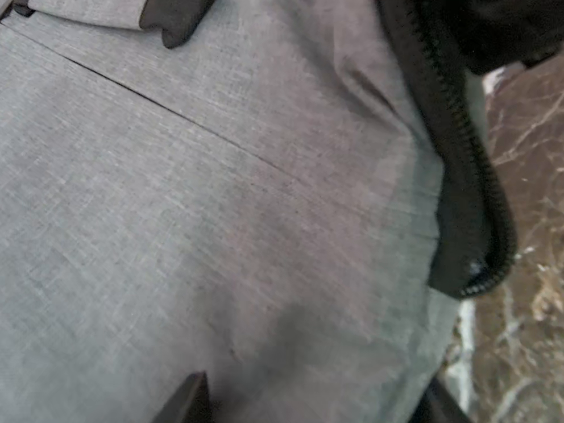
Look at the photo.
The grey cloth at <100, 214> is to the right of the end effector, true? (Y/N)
N.
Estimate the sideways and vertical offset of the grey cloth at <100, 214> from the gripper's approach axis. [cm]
left: 6.7, up: 2.3
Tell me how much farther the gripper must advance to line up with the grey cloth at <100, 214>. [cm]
4.2
